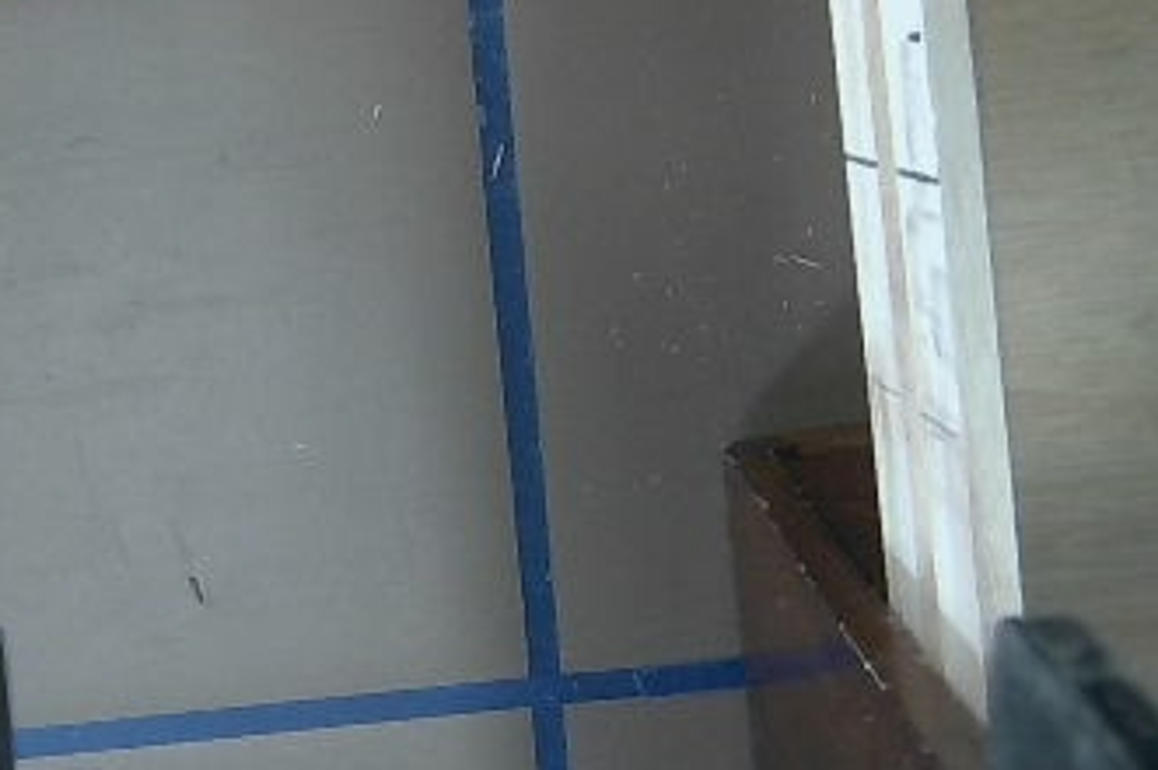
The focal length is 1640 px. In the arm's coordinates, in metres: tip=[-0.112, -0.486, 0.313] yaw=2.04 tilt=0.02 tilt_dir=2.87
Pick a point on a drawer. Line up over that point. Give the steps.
Drawer: at (1128, 281)
Going straight down, the gripper lands at: (429, 172)
Error right in the image ~ 0.144 m
Error up in the image ~ -0.007 m
Image right, in the arm's axes = (cos(yaw), sin(yaw)) = (cos(2.04), sin(2.04)) = (-0.452, 0.892)
Image up, in the arm's axes = (-sin(yaw), cos(yaw)) = (-0.892, -0.452)
Move = error right * image right + error up * image up = 0.144 * (-0.452, 0.892) + (-0.007) * (-0.892, -0.452) = (-0.059, 0.132) m
New position = tip + move = (-0.112, -0.486) + (-0.059, 0.132) = (-0.171, -0.354) m
Length of the move = sqrt((-0.059)**2 + 0.132**2) = 0.145 m
Lined up before moving (within 0.02 m)? 0.145 >= 0.02, so no
